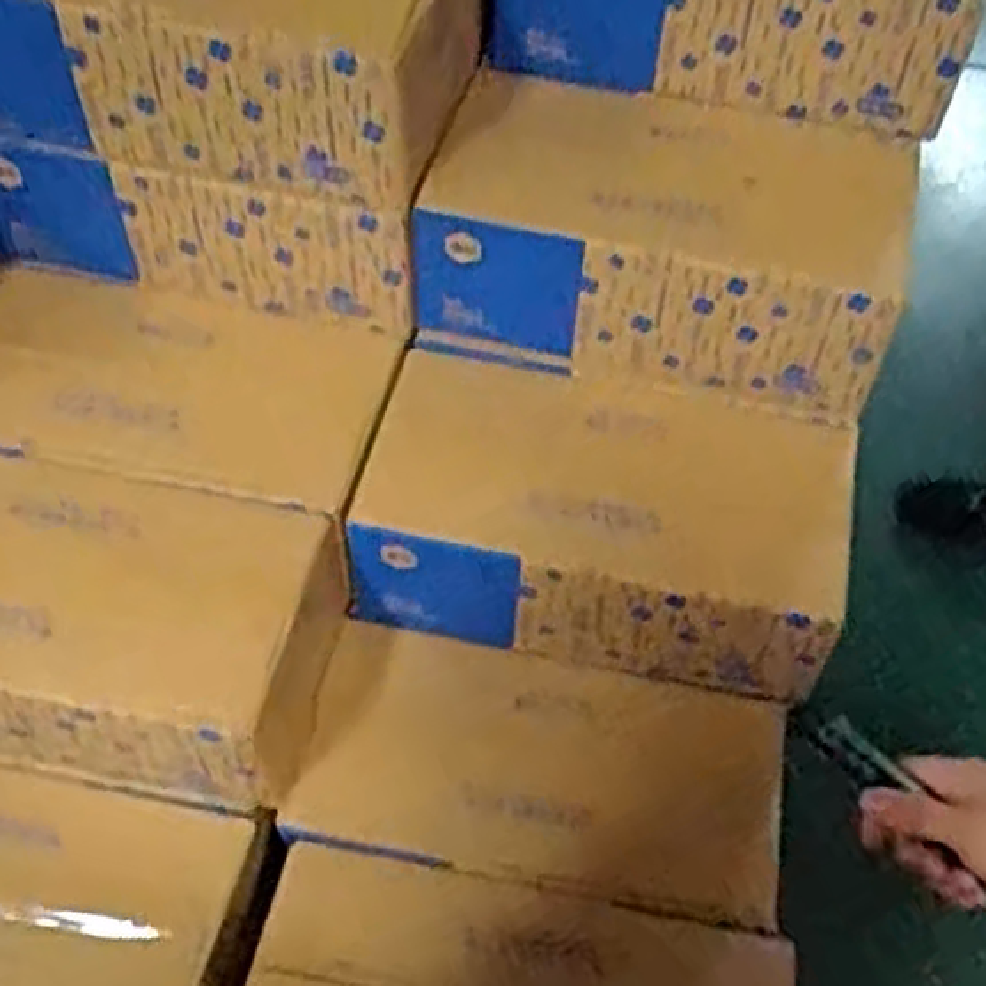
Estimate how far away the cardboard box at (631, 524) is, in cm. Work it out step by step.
Opposite edges: (361, 473), (849, 566)
True span ≈ 34.7 cm
Apparent span = √((849 − 361)² + (566 − 473)²) = 497 px
Focal length ≈ 1240 px
Distance from the camera = focal length × true span ÷ apparent span = 1240 × 34.7 ÷ 497 = 86.6 cm
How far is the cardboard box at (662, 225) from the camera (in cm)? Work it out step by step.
Opposite edges: (417, 196), (905, 292)
True span ≈ 34.6 cm
Apparent span = √((905 − 417)² + (292 − 196)²) = 497 px
Distance from the camera = focal length × true span ÷ apparent span = 1240 × 34.6 ÷ 497 = 86.3 cm
